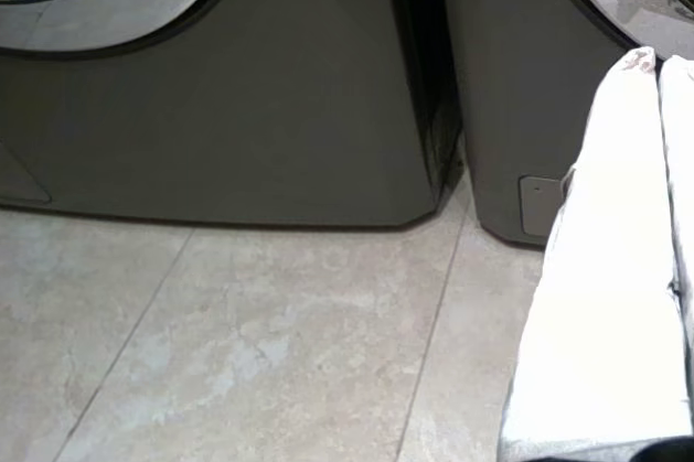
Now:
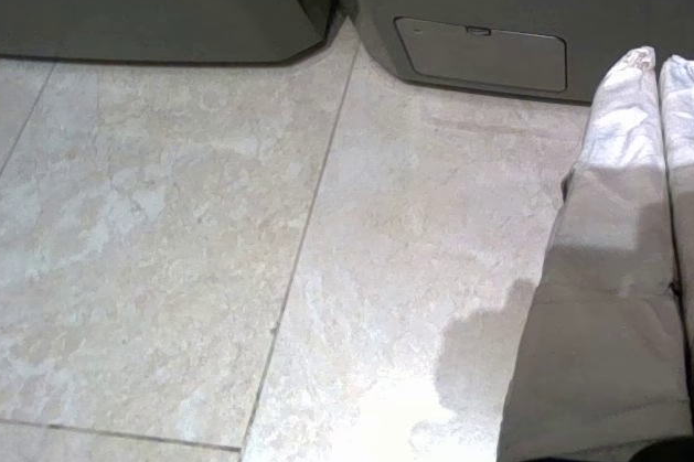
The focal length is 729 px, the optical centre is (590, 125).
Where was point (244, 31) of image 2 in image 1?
[380, 193]
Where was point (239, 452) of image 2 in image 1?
out of view
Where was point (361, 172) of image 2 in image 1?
[470, 324]
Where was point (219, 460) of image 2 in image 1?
out of view
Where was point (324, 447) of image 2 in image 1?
out of view
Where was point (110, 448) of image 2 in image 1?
out of view
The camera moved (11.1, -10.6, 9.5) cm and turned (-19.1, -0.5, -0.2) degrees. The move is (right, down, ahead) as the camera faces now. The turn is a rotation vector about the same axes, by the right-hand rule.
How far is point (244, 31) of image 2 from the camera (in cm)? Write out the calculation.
Same point in image 1: (380, 193)
Lens distortion: small
Corrected for the turn = (380, 193) rotated by (19.1, 0.5, 0.2) degrees = (382, -54)
Parallax in x = 382 - 244 = 138 px
Pixels from centre = 382 - 590 = -208 px
Depth = (focal length * move right - pixels from centre * move ahead) / parallax = (729 * 11.1 - (-208) * 9.5) / 138 = (8091.9 - (-1976)) / 138 = 10067.9 / 138 = 73.0 cm
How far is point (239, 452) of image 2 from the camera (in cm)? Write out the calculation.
Same point in image 1: out of view, so can't triangulate
Estimated depth: about 64.7 cm
